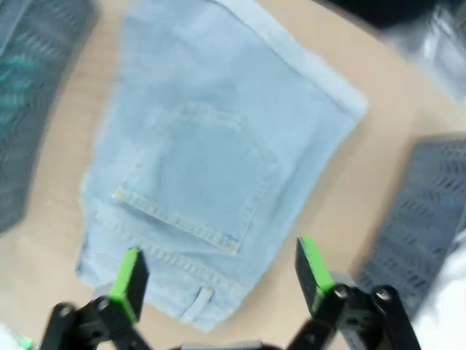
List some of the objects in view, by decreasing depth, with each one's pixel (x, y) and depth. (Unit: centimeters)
1. folded light blue denim shorts: [218, 129]; 25.0 cm
2. gray plastic basket: [411, 248]; 22.8 cm
3. gray plastic basket: [39, 39]; 16.5 cm
4. black object: [379, 319]; 7.8 cm

